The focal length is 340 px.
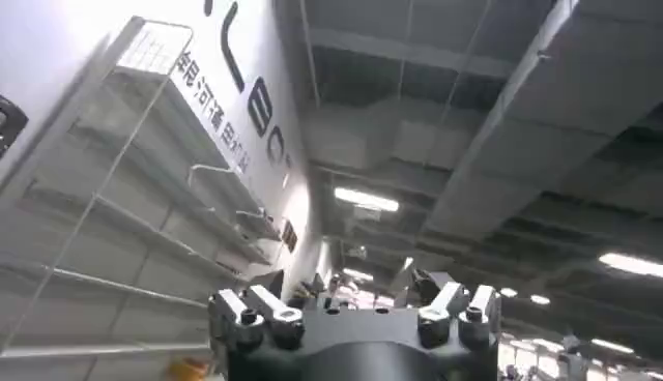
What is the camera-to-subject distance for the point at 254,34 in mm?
3225

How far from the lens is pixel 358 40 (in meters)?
3.983

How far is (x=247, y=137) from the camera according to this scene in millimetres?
3829

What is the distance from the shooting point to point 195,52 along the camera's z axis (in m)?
2.456

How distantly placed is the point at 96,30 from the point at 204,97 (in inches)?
46.84

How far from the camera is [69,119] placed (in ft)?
4.892

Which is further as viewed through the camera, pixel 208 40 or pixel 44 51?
pixel 208 40

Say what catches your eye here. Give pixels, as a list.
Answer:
- ceiling [466, 124]

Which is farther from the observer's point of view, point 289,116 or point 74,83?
point 289,116

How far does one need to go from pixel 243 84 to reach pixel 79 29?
1.924 metres

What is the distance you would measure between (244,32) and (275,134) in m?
1.759

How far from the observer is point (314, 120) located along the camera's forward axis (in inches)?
227.50

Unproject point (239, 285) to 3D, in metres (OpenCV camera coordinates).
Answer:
(-1.195, 1.097, 4.278)

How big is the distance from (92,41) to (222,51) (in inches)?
51.83

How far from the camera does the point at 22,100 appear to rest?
1.353m

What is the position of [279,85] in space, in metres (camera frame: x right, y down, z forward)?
(-0.701, -1.392, 4.268)

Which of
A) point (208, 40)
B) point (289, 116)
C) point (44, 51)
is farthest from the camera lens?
point (289, 116)

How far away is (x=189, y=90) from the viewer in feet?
8.313
